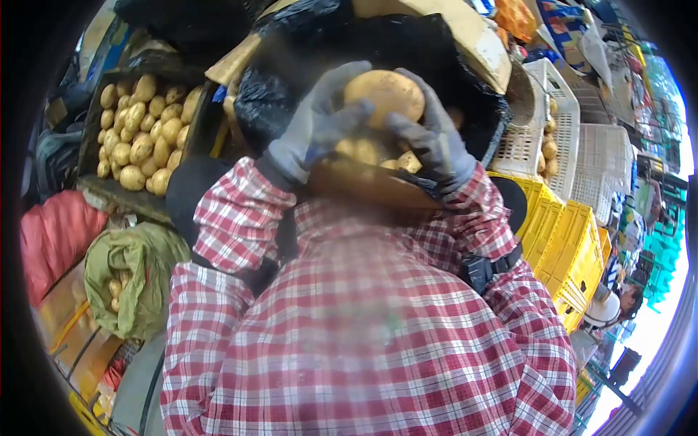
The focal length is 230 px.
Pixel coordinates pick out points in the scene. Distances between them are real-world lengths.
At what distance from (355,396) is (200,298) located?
19.0 centimetres

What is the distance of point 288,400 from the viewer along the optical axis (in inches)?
4.46

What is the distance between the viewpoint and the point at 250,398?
115 millimetres

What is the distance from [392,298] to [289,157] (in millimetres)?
185

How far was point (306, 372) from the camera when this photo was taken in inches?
5.18

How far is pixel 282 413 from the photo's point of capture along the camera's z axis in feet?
0.348

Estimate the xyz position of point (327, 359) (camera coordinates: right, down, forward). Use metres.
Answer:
(-0.026, 0.103, 0.147)

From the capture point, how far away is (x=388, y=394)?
0.424 feet

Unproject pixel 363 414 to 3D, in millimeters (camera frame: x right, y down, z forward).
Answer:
(2, 128, 111)

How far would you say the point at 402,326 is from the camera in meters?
0.176

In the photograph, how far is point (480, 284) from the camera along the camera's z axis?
273 millimetres

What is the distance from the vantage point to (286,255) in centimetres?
33.4

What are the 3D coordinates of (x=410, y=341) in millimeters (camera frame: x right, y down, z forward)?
(41, 97, 166)

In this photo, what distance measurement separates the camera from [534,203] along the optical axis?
47.0 cm
